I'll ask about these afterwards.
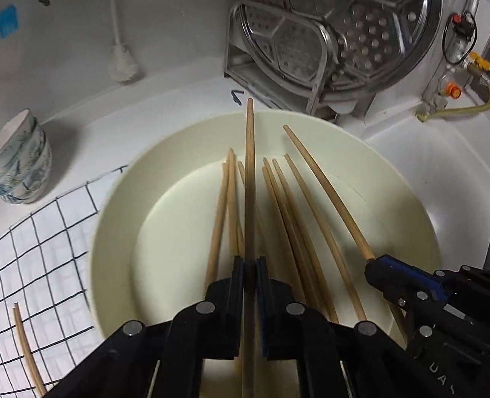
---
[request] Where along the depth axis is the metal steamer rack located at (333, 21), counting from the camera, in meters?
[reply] 0.202
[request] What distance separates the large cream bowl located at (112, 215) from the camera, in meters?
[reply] 0.161
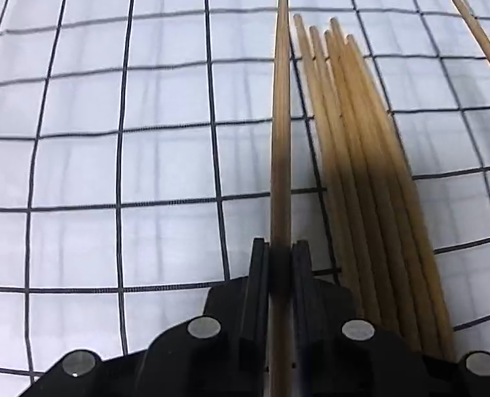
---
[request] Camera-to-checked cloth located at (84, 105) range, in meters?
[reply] 0.198
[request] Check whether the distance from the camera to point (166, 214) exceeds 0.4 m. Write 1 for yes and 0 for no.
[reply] 0
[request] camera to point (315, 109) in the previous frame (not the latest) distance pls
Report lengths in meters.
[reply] 0.283
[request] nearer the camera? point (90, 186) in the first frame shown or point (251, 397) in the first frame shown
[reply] point (251, 397) in the first frame shown
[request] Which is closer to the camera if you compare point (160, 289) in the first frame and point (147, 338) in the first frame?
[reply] point (147, 338) in the first frame
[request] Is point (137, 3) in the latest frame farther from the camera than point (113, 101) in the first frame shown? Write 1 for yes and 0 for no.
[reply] 0
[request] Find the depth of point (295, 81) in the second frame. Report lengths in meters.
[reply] 0.207
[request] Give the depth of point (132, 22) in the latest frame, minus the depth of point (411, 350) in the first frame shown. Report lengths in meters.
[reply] 0.149
